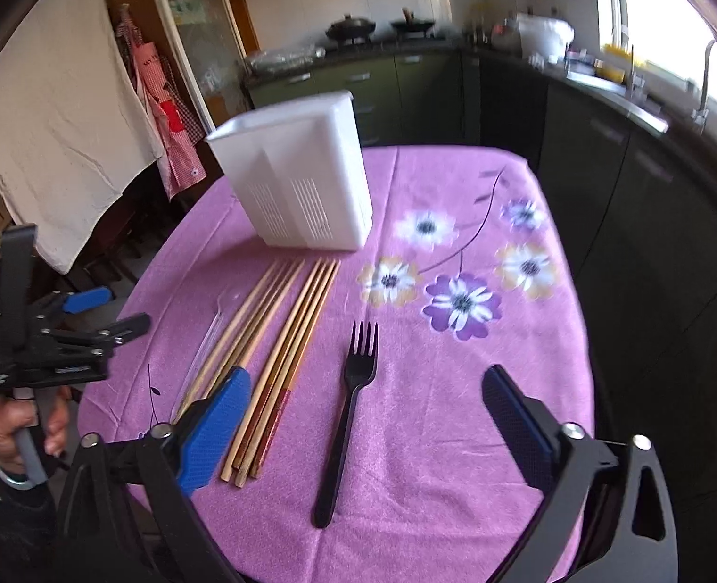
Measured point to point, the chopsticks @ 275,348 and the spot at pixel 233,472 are 5 in apart.
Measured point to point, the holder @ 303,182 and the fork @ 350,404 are 8 in apart.
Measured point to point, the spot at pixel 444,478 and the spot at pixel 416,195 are 13 in apart.
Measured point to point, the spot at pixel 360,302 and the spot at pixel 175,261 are 12 in apart.
